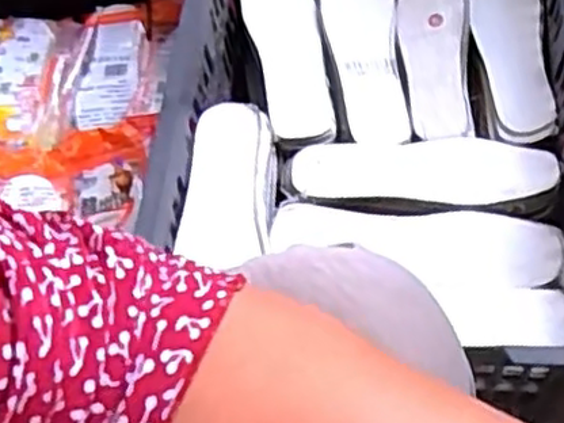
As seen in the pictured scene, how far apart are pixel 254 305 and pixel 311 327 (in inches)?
0.87

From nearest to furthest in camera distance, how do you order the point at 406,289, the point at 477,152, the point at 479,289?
the point at 406,289
the point at 479,289
the point at 477,152

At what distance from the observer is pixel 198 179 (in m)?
0.695

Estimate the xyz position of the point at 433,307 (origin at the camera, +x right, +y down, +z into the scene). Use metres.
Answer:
(0.071, 0.044, 0.391)

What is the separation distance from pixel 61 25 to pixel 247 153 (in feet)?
1.466

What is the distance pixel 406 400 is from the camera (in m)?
0.290

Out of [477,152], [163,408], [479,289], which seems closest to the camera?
[163,408]

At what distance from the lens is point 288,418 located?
28.5 centimetres

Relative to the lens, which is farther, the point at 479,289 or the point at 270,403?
the point at 479,289

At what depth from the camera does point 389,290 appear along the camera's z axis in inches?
14.85

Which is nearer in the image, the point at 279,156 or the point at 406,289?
the point at 406,289

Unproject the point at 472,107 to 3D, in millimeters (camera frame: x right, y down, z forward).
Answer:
(181, -98, 776)

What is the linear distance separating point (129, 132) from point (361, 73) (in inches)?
11.02

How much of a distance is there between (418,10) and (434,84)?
0.282ft

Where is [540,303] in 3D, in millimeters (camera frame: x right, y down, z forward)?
(199, 70, 637)

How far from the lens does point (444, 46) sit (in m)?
0.803

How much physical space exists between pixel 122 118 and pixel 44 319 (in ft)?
2.310

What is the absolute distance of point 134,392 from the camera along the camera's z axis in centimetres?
28.9

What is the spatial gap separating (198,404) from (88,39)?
0.819m

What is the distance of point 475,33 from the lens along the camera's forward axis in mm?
804

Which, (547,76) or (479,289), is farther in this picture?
(547,76)

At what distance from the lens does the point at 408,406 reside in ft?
0.947

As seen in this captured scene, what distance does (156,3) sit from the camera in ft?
3.389
